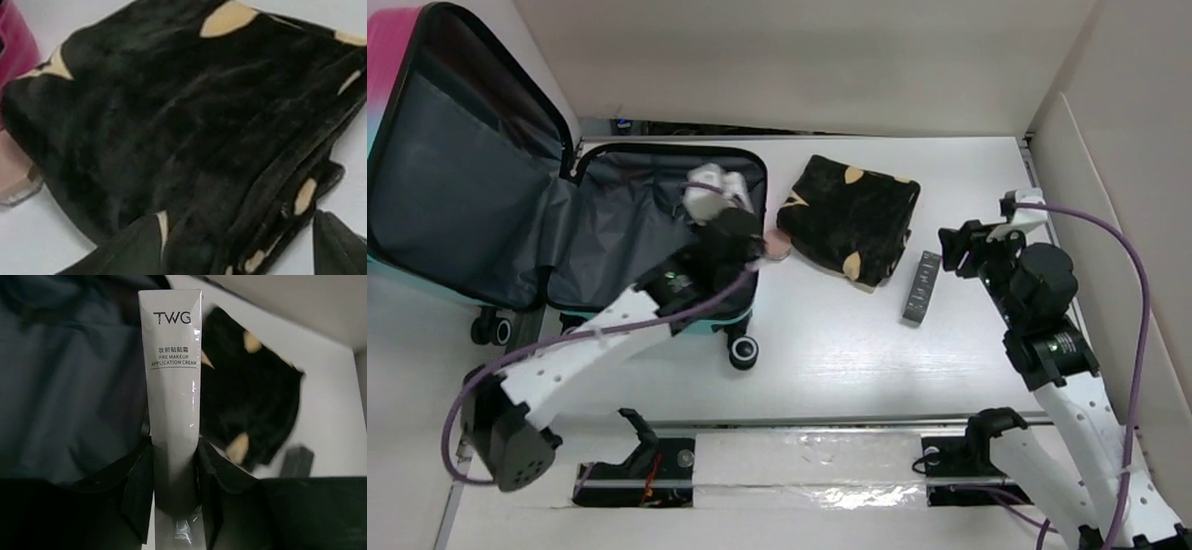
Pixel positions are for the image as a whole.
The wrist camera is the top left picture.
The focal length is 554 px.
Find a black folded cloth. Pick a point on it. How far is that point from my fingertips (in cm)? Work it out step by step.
Where the fingertips would meet: at (235, 225), depth ≈ 14.9 cm
Black folded cloth: at (196, 115), depth ≈ 43.4 cm
Forward = object depth − fingertip depth = 43.4 − 14.9 = 28.5 cm
Right of the fingertips ≈ -4.1 cm
Down from the fingertips ≈ -4.9 cm
Distance = √(forward² + right² + down²) = √(28.5² + (-4.1)² + (-4.9)²) = 29.2 cm
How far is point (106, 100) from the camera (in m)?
0.451
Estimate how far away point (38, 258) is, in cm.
46.2
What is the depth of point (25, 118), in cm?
45.1
